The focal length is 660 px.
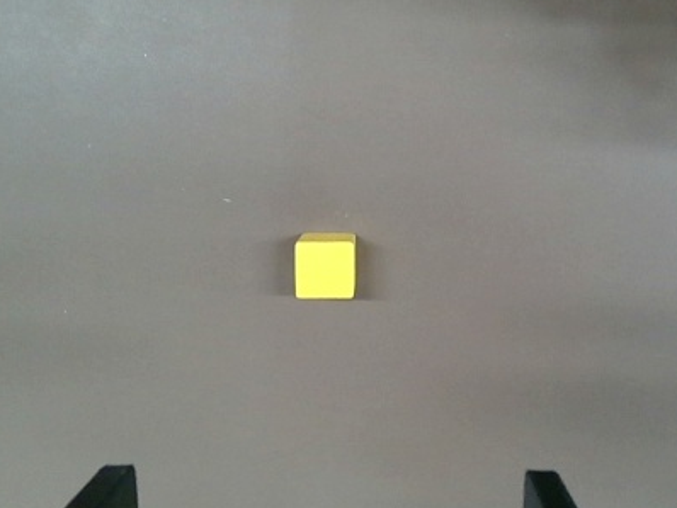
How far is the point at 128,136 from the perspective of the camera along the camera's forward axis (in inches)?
23.60

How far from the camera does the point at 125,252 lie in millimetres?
621

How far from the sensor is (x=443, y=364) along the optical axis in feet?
2.038

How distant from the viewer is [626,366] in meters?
0.609

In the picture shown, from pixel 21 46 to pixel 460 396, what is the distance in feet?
1.670

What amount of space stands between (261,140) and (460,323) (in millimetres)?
248

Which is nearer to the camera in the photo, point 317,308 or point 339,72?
point 339,72

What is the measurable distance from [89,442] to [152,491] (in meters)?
0.079

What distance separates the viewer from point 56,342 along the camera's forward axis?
64.3cm

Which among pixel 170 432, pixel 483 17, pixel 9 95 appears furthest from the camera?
pixel 170 432

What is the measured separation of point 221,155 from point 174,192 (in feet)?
0.184

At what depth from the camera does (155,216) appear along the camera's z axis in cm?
61.2

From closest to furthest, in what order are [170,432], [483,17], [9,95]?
[483,17], [9,95], [170,432]

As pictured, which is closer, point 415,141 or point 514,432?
point 415,141

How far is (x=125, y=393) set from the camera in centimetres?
64.8

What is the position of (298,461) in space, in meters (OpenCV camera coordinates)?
(-0.038, 0.203, 0.650)

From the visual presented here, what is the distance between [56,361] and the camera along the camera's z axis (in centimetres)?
64.6

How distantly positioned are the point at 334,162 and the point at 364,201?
0.045 meters

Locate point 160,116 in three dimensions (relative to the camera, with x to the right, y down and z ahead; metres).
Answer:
(-0.157, -0.123, 0.594)

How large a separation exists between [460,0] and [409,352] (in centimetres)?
32.0

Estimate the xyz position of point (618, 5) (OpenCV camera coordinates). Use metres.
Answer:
(0.241, -0.214, 0.548)

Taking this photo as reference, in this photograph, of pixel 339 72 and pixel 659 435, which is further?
pixel 659 435

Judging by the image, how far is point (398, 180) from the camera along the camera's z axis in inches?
23.25
